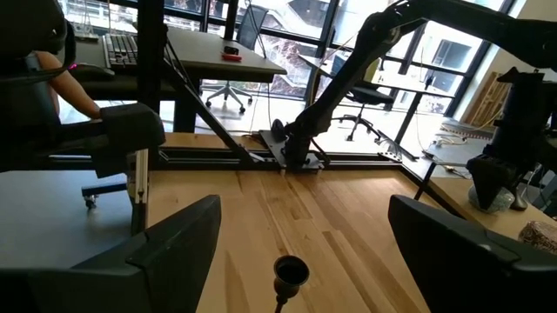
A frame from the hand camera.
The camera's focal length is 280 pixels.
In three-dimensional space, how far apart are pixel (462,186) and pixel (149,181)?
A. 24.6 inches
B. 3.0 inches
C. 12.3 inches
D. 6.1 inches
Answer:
A. 24.6 inches
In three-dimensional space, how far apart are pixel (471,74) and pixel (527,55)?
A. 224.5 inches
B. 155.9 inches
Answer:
A. 224.5 inches
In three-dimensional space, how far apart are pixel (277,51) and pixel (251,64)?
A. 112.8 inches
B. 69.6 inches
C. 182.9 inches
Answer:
A. 112.8 inches
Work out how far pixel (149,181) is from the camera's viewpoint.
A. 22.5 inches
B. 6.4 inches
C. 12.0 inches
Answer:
A. 22.5 inches
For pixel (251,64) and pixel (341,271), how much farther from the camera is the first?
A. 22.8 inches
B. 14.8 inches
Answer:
A. 22.8 inches
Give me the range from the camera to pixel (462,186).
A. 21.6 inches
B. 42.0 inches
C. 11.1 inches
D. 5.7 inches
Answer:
A. 21.6 inches
